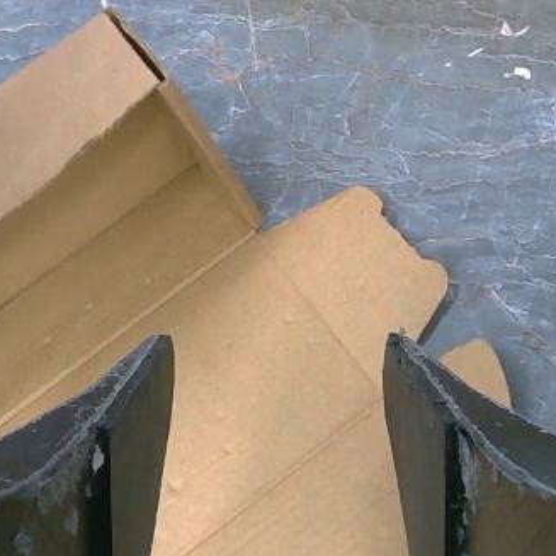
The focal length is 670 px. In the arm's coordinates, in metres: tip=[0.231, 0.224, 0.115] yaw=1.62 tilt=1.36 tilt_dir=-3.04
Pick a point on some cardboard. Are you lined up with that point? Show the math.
Cardboard: at (97, 211)
Spot straight below the gripper: (351, 448)
Gap right in the image ≈ -0.103 m
Gap up in the image ≈ 0.106 m
Image right, in the arm's axes = (cos(yaw), sin(yaw)) = (cos(1.62), sin(1.62)) = (-0.049, 0.999)
Image up, in the arm's axes = (-sin(yaw), cos(yaw)) = (-0.999, -0.049)
Move = gap right × image right + gap up × image up = -0.103 × (-0.049, 0.999) + 0.106 × (-0.999, -0.049) = (-0.101, -0.108) m
Goal = tip + move = (0.231, 0.224) + (-0.101, -0.108) = (0.130, 0.116) m
Length of the move = √((-0.101)² + (-0.108)²) = 0.148 m
Lined up (within 0.02 m)? 0.148 ≥ 0.02, so no
